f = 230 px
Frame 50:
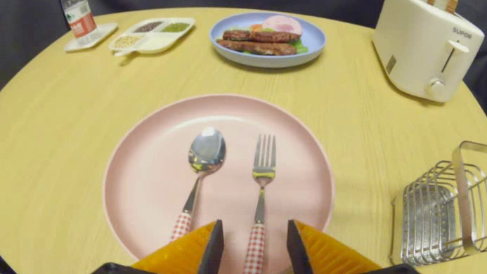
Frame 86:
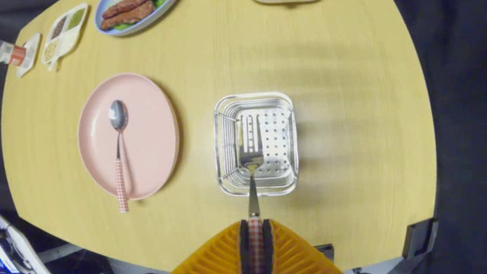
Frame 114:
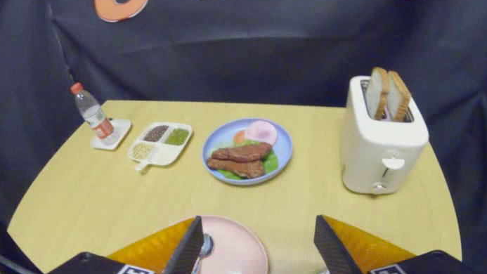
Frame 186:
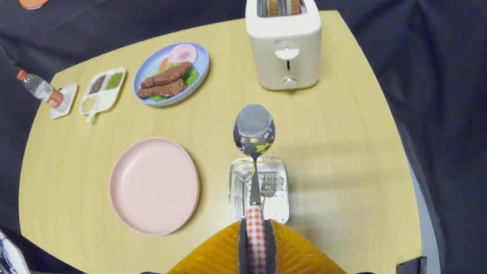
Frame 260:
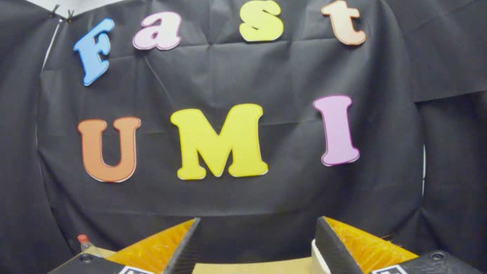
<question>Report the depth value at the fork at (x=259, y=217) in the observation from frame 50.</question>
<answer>16.9 centimetres.</answer>
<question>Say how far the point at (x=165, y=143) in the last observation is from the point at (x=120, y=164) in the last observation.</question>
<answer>23.6 centimetres.</answer>
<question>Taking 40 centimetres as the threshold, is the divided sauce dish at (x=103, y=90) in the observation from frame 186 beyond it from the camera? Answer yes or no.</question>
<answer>Yes.</answer>
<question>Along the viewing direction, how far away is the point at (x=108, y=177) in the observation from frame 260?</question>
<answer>83.7 centimetres.</answer>
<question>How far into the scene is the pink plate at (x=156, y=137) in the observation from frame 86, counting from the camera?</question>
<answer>32.0 centimetres.</answer>
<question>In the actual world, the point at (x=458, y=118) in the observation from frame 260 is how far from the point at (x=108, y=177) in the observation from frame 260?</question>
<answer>147.1 centimetres.</answer>
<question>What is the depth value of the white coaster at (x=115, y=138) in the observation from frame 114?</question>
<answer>59.2 centimetres.</answer>
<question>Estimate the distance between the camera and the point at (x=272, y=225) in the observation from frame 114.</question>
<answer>37.4 centimetres.</answer>
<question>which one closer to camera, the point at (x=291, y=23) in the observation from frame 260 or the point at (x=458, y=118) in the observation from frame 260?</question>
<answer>The point at (x=458, y=118) in the observation from frame 260.</answer>
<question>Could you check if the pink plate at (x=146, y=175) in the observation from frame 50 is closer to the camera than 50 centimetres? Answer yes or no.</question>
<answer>Yes.</answer>
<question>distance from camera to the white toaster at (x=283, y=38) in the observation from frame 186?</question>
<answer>30.1 centimetres.</answer>
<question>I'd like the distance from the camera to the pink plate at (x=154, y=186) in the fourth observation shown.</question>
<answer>40.0 centimetres.</answer>
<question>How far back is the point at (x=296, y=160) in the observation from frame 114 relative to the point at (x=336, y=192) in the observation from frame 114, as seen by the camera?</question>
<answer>8.4 centimetres.</answer>
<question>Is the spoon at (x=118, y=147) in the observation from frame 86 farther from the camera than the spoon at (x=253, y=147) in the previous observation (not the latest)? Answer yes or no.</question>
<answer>Yes.</answer>
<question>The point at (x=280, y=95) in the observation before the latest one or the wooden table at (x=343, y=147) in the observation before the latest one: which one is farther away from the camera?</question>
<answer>The point at (x=280, y=95) in the observation before the latest one.</answer>
